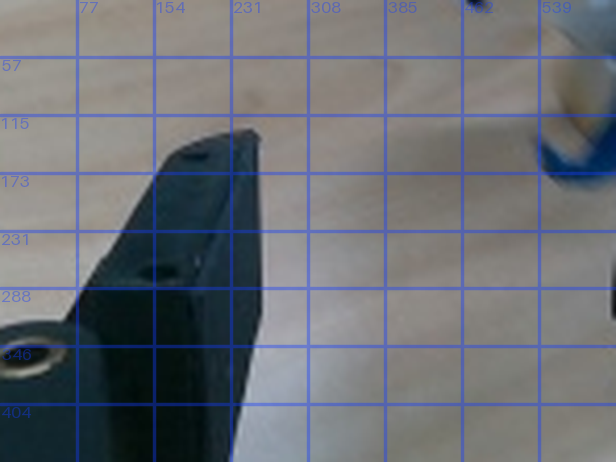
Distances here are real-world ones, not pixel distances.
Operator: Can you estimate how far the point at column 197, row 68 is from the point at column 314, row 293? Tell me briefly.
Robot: Approximately 78 millimetres.
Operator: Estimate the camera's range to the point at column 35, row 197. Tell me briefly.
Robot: About 219 millimetres from the camera.
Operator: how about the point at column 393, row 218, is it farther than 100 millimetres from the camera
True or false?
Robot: True
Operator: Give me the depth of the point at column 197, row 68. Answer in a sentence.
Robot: It's 250 millimetres away.
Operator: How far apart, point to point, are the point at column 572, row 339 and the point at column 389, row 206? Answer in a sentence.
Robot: I get 54 millimetres.
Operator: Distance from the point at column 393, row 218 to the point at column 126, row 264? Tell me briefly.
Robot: Close to 151 millimetres.
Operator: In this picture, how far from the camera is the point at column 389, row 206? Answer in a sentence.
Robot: I'd estimate 226 millimetres.
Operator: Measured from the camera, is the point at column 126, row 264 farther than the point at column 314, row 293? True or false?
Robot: False
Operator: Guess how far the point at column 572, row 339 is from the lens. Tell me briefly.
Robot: 208 millimetres.
